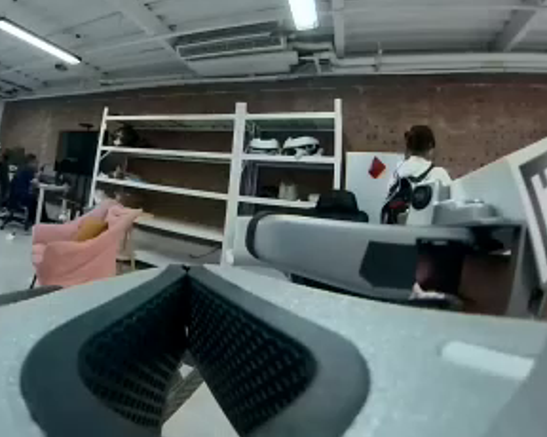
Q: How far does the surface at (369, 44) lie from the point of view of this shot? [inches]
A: 127.3 in
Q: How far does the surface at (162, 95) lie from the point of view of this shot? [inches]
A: 155.2 in
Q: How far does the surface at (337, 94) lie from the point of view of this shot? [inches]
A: 137.2 in
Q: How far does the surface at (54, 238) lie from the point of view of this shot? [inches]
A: 76.1 in
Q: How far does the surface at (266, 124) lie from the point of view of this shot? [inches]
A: 129.2 in
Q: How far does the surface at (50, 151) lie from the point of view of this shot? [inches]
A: 172.0 in
